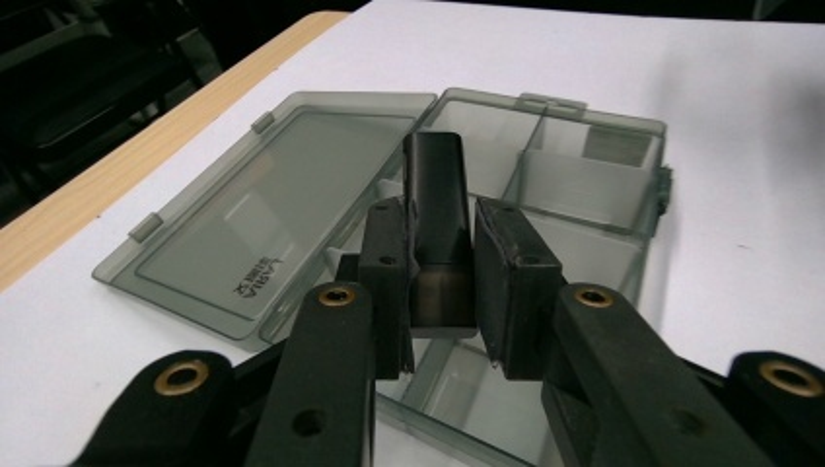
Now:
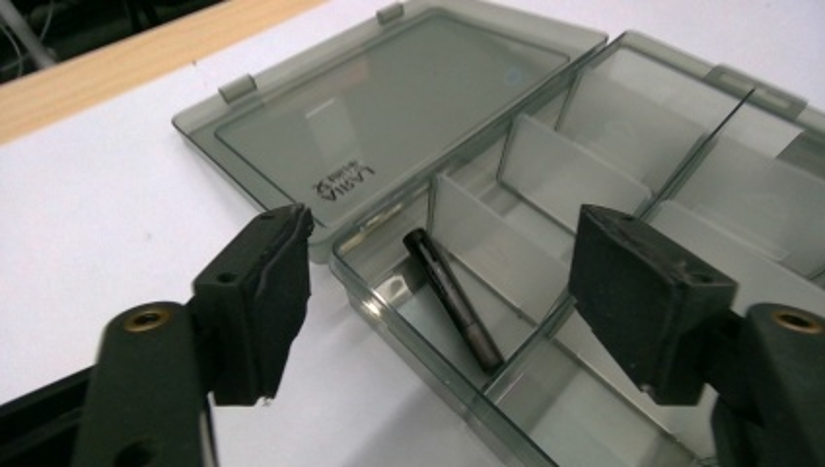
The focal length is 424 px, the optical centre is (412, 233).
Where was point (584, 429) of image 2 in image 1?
[505, 403]
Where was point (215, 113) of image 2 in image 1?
[131, 255]
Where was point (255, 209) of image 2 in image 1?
[189, 326]
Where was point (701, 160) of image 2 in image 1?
[526, 170]
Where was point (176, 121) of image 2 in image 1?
[95, 274]
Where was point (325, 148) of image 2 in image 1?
[238, 254]
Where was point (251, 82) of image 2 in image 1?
[157, 218]
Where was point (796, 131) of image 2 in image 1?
[586, 127]
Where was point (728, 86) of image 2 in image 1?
[531, 108]
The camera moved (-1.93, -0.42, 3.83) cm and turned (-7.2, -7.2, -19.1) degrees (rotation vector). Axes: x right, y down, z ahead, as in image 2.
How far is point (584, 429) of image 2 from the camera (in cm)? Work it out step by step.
In image 1: (505, 403)
Lens distortion: small
With the camera's turn undone = (505, 403) rotated by (7.2, 7.2, 19.1) degrees = (504, 377)
Disparity in x = 504 - 584 = -80 px
Pixels from centre = 504 - 412 = 92 px
Depth = (focal length · move right - pixels from centre · move ahead) / disparity = (424 · (-1.93) - 92 · 3.83) / (-80) = (-818.32 - 352.36) / (-80) = -1170.68 / (-80) = 14.6 cm
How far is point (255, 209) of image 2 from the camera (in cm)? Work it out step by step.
In image 1: (189, 326)
Lens distortion: small
With the camera's turn undone = (189, 326) rotated by (7.2, 7.2, 19.1) degrees = (246, 205)
Disparity in x = 246 - 255 = -9 px, too small to triangulate
Depth by eye ≈ 19.9 cm
